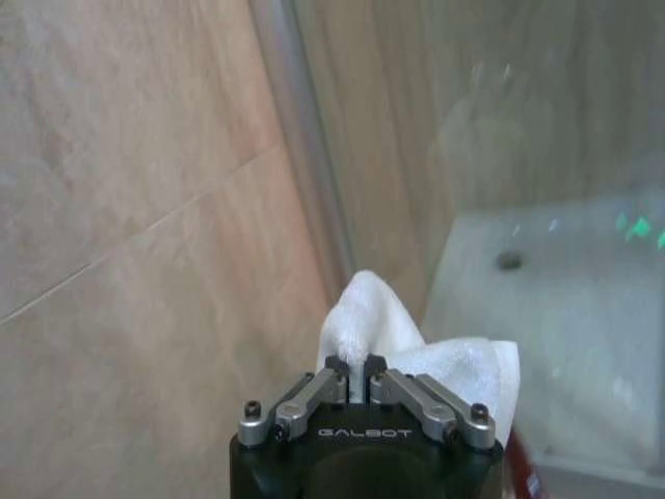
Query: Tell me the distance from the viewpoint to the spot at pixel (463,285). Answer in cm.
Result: around 41.3cm
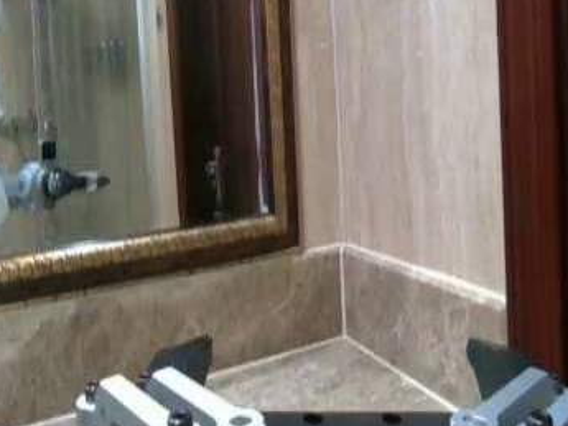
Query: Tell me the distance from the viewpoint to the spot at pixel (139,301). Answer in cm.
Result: around 75.1cm
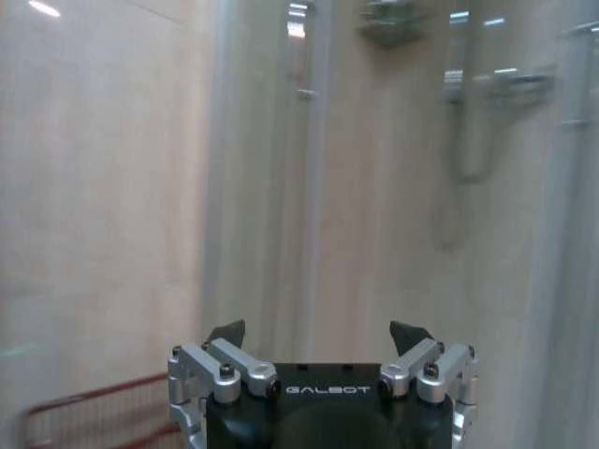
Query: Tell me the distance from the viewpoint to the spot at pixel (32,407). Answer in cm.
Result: around 72.0cm
